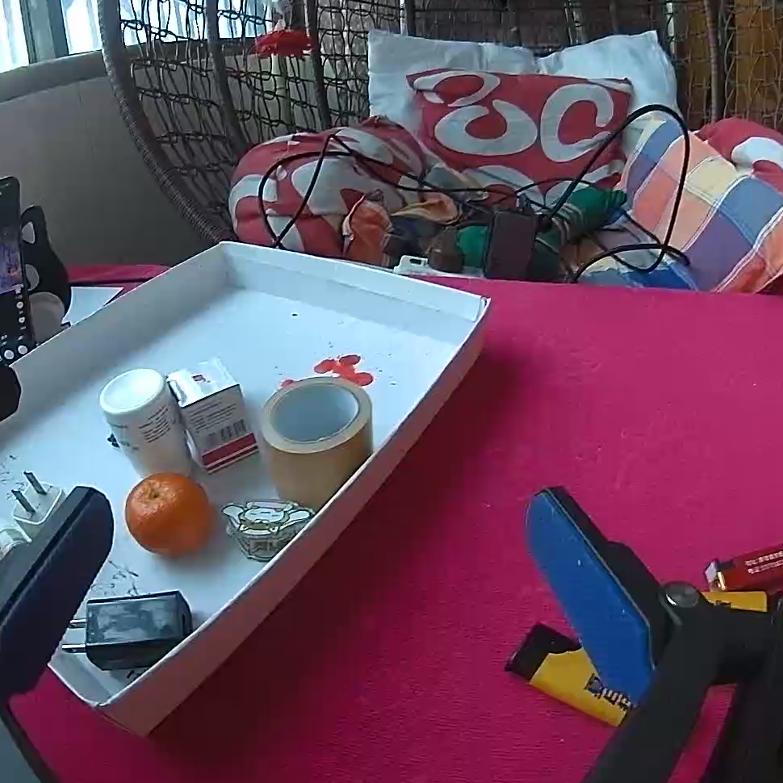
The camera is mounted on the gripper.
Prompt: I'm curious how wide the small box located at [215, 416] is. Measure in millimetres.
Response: 33mm, roughly.

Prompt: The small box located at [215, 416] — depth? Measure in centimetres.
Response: Roughly 24.4cm.

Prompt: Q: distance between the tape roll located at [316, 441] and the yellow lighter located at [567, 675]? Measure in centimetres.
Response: Around 13.9cm, point to point.

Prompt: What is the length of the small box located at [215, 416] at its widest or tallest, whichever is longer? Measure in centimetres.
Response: About 5.6cm.

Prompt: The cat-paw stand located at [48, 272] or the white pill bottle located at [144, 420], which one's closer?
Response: The white pill bottle.

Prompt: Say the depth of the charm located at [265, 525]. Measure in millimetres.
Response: It's roughly 210mm from the lens.

